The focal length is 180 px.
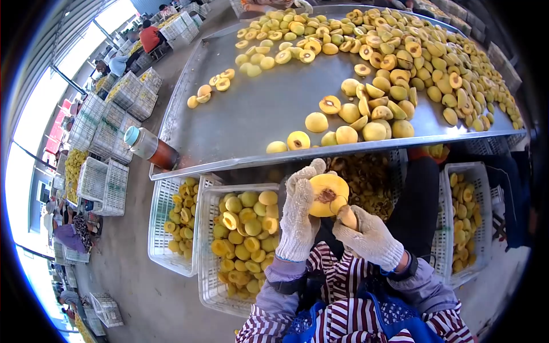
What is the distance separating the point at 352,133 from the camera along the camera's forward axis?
1.424 ft

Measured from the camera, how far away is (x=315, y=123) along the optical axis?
0.495 meters

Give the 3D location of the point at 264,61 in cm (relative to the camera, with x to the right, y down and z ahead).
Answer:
(-4.1, -46.9, 66.6)

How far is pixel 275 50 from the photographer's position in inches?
28.45

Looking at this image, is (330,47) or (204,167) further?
(330,47)

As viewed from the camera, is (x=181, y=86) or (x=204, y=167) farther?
(x=181, y=86)

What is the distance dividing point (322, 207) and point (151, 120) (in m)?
2.098

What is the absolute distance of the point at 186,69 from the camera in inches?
33.16

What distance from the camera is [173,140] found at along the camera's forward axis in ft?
2.307

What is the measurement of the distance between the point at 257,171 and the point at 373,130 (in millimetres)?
722

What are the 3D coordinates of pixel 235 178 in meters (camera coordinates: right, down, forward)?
(-0.198, 0.049, 0.896)

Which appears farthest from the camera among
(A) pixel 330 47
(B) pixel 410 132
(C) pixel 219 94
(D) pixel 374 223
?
(C) pixel 219 94

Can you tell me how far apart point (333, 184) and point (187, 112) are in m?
0.769

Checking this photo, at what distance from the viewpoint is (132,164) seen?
144.3 cm

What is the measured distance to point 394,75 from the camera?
464 millimetres

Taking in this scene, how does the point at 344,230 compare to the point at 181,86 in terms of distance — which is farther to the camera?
the point at 181,86

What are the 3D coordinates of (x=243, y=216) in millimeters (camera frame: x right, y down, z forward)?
(-120, 186, 661)

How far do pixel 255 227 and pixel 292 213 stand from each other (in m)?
0.430

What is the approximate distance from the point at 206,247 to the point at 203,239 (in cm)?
4.2

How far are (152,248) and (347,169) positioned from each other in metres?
1.065

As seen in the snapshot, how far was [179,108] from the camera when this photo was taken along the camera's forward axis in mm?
772

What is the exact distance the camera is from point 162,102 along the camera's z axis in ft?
5.448

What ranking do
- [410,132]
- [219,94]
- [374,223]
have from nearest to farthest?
1. [374,223]
2. [410,132]
3. [219,94]
